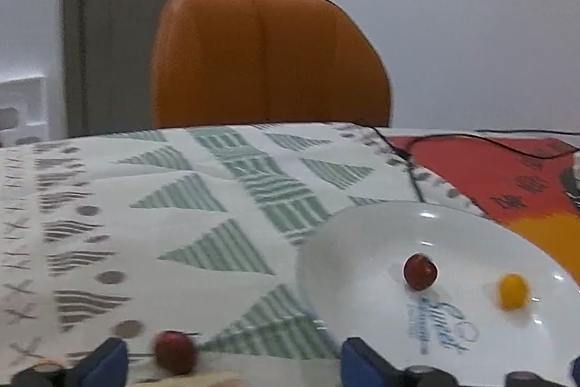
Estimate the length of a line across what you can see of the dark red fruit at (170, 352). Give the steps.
True size: about 2.2 cm
Edges: (154, 352), (197, 352)
Size in the image = 197 - 154 = 43 px
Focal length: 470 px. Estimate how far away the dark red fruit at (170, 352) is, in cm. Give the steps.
Distance = focal length * true size / size in the image = 470 * 2.2 / 43 = 24.0 cm
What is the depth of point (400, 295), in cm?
29.9
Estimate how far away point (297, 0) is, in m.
0.817
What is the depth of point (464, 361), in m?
0.250
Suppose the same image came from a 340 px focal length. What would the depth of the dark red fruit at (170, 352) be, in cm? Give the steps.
Distance = focal length * true size / size in the image = 340 * 2.2 / 43 = 17.4 cm
